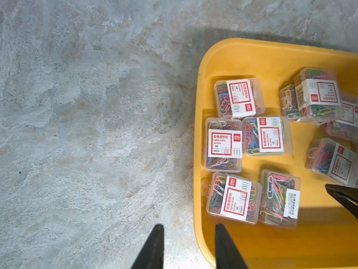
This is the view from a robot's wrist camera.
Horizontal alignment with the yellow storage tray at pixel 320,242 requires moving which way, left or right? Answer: The answer is right.
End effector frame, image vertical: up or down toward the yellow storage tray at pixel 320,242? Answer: Down, in the camera frame.
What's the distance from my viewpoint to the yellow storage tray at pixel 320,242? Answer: The depth is 0.237 m.
